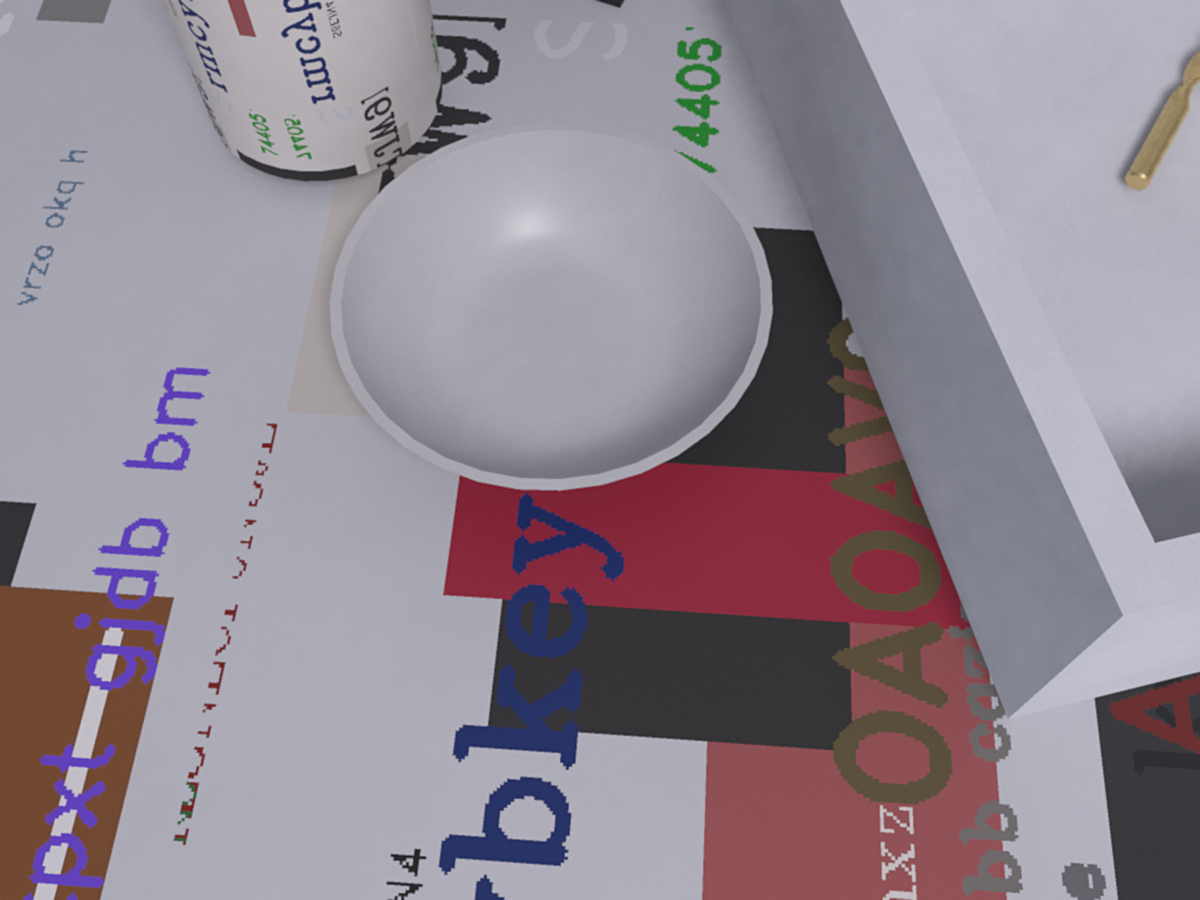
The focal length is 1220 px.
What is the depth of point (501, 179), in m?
0.352
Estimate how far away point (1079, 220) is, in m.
0.366
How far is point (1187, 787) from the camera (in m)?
0.292
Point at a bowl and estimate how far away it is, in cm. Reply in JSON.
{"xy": [551, 306], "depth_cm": 35.1}
